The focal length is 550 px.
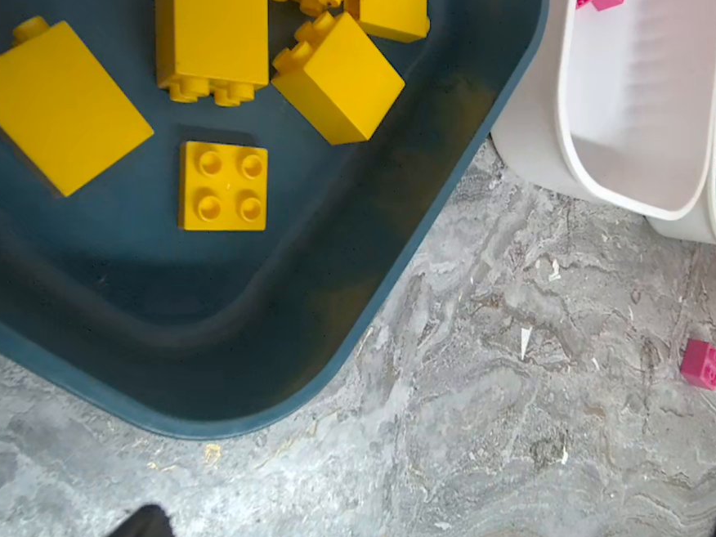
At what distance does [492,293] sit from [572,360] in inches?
3.75

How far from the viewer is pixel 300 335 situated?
0.22m

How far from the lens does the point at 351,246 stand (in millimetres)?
230

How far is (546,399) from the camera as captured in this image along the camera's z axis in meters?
0.36

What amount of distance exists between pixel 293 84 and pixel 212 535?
17.9 centimetres

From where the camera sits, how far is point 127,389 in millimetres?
169

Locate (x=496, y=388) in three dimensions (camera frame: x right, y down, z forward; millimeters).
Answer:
(87, 68, 335)

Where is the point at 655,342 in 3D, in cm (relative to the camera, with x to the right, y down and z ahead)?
(24.9, 5.8, 43.2)

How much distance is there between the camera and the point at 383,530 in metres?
0.30

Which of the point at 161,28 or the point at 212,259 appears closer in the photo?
the point at 161,28

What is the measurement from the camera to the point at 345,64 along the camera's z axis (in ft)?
0.73

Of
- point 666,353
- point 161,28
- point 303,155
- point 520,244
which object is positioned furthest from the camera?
point 666,353

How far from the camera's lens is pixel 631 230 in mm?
401

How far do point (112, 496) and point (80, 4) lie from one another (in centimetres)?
16.8

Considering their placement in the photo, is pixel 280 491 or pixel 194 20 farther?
pixel 280 491

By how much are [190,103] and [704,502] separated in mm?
556

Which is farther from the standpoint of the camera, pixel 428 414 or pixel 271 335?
pixel 428 414

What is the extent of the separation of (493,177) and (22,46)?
230 mm

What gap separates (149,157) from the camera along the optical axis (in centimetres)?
22.0

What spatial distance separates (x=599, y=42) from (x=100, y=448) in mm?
362

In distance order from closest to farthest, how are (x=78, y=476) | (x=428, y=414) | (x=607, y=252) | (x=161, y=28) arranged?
1. (x=161, y=28)
2. (x=78, y=476)
3. (x=428, y=414)
4. (x=607, y=252)

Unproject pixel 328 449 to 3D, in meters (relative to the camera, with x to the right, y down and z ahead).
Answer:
(-0.011, 0.080, 0.277)

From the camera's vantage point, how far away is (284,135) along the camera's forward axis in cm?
24.5
